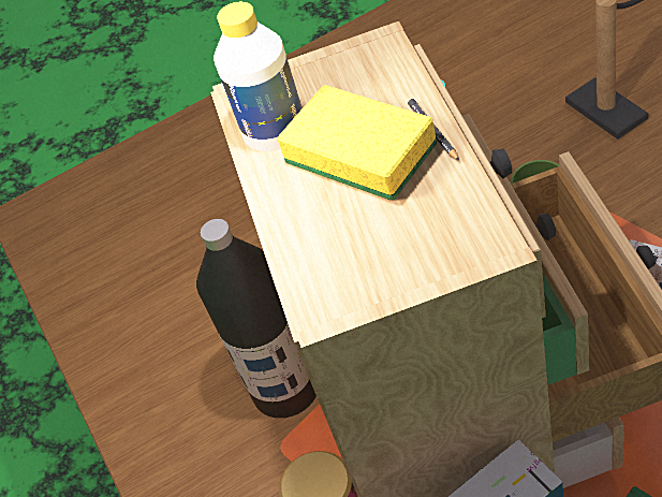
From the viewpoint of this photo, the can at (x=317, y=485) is 1.162 m away.
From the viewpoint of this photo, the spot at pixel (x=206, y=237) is 1.060 m away.
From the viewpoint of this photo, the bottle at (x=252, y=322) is 1.119 m away.
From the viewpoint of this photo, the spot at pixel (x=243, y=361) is 1.180 m away.
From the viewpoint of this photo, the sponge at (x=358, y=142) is 0.849 m away.
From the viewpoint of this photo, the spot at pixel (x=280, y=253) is 0.830 m away.
